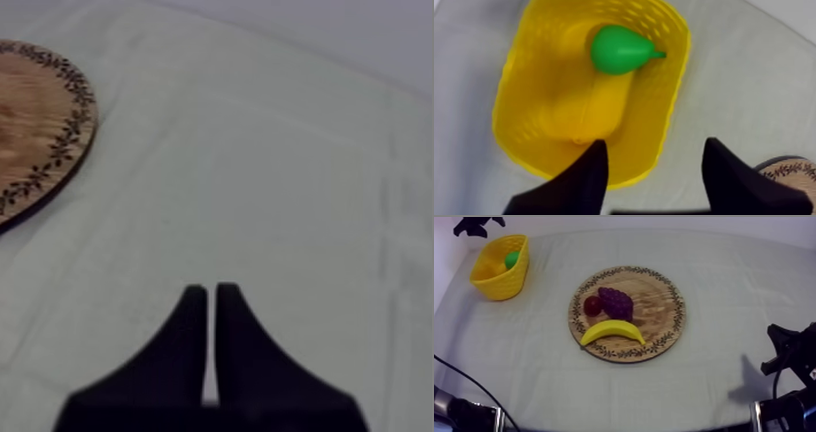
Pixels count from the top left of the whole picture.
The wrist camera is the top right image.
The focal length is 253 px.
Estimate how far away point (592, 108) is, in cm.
35.4
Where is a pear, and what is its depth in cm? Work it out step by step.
Pixel: (619, 48)
Edge pixels: (591, 59), (644, 37)
Span in the image = √((644 − 591)² + (59 − 37)²) = 57 px
True span ≈ 7.3 cm
Distance from the camera = focal length × true span ÷ span in the image = 253 × 7.3 ÷ 57 = 32.4 cm
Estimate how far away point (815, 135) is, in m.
0.422
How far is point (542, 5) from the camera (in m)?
0.251
